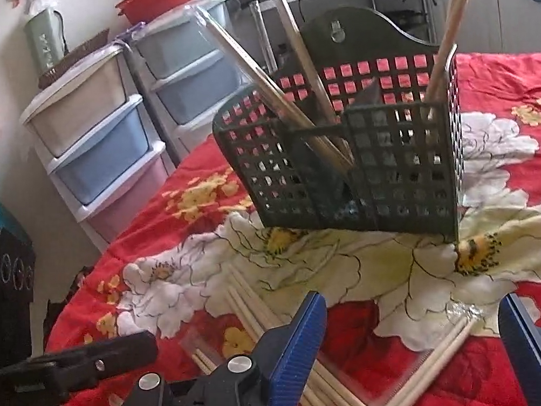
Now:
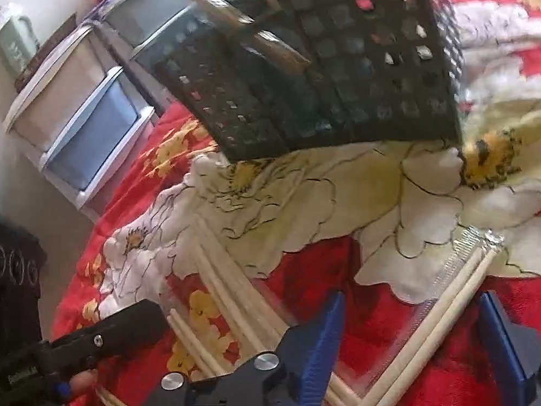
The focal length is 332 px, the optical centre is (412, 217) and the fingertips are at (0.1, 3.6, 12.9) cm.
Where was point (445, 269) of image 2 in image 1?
[440, 329]
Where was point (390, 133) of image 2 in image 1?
[404, 226]
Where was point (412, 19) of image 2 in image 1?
[435, 151]
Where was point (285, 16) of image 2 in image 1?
[342, 129]
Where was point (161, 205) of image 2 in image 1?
[191, 248]
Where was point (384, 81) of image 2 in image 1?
[406, 189]
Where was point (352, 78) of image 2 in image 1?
[383, 183]
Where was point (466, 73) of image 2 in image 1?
[465, 181]
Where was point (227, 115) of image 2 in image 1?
[271, 188]
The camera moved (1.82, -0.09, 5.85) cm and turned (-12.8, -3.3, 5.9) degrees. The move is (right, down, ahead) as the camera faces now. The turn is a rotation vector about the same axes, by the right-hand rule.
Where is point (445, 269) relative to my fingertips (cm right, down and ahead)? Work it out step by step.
Same point in image 1: (440, 329)
Lens distortion: too large to triangulate
Depth by eye ~ 13.3 cm
Right of the camera = (x - centre x) * depth / focal length = (445 - 412) * 13.3 / 332 = 1.3 cm
Down from the camera = (y - centre y) * depth / focal length = (269 - 217) * 13.3 / 332 = 2.1 cm
Offset = (right, down, depth) - fingertips = (1.3, 2.1, 13.3) - (0.1, 3.6, 12.9) = (1.2, -1.5, 0.4) cm
Would closing now pinch that exact spot? maybe
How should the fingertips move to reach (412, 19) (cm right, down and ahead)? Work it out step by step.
Same point in image 1: (435, 151)
Lens distortion: too large to triangulate
Depth by eye ~ 11.7 cm
Right of the camera ~ 0.0 cm
Down from the camera ~ -8.0 cm
Offset = (right, down, depth) - fingertips = (0.0, -8.0, 11.7) - (0.1, 3.6, 12.9) = (-0.1, -11.6, -1.2) cm
Would closing now pinch that exact spot? no
